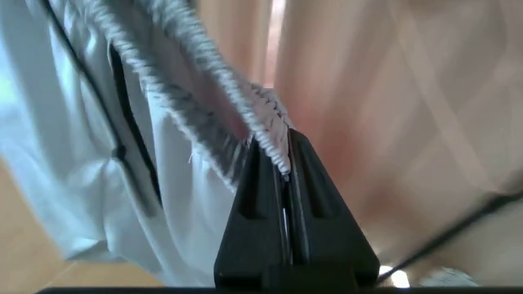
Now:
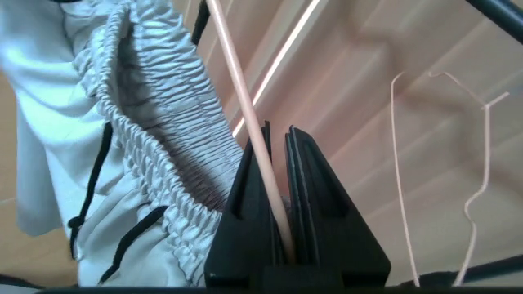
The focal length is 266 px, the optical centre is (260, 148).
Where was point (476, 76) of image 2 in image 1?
out of view
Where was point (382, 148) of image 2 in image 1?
[416, 69]
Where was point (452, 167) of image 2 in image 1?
[507, 55]
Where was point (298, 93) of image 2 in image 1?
[308, 50]
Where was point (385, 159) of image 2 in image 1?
[423, 80]
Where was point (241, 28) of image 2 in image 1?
[230, 11]
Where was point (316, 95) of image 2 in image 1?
[326, 45]
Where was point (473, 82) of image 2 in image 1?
out of view
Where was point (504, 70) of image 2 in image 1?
out of view
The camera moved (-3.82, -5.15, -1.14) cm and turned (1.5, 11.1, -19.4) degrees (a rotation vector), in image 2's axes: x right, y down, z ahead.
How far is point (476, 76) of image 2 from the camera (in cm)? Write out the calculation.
In image 1: out of view, so can't triangulate
Depth ≈ 46.5 cm
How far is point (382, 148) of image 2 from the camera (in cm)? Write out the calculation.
In image 1: (416, 69)
Lens distortion: small
Without the rotation = (416, 69) rotated by (-1.5, -11.1, 19.4) degrees = (367, 126)
Disparity in y = 126 − 148 = -22 px
Pixels from centre = 126 − 148 = -22 px
Depth = (focal length × move down − pixels from centre × move ahead) / disparity = (266 × (-5.15) − (-22) × (-1.14)) / (-22) = (-1369.9 − 25.08) / (-22) = -1394.98 / (-22) = 63.4 cm
